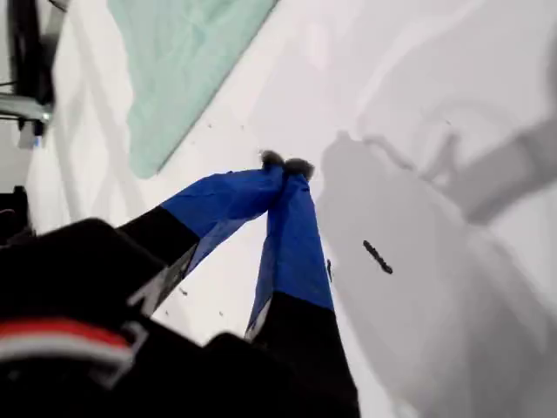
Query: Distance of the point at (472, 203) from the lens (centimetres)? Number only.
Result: 14.6
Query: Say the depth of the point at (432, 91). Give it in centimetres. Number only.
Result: 15.1
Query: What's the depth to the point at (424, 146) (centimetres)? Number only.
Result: 15.6
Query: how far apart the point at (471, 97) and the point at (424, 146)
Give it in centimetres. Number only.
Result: 2.2
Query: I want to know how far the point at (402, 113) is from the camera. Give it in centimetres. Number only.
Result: 16.1
